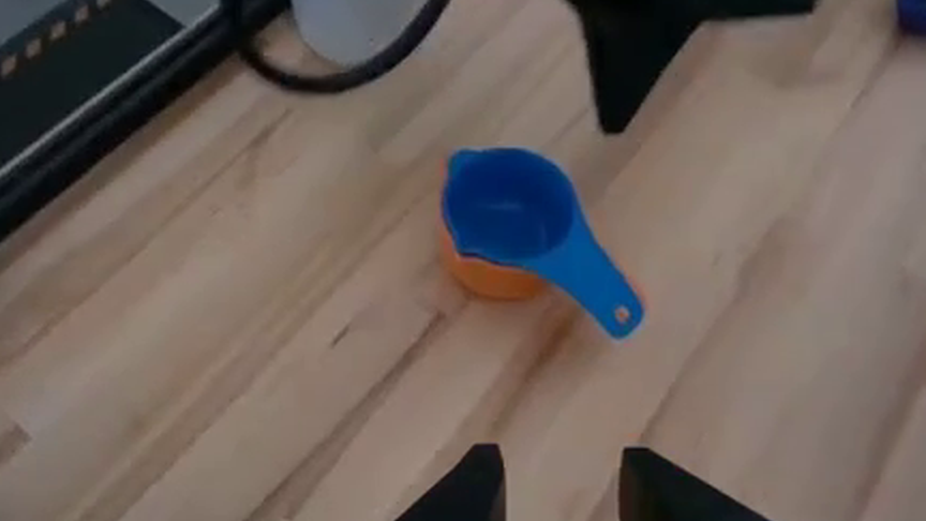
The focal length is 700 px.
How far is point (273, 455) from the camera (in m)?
0.396
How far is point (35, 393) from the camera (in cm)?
39.3
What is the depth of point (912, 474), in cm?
43.7
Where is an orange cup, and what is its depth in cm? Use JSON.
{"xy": [494, 275], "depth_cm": 42.2}
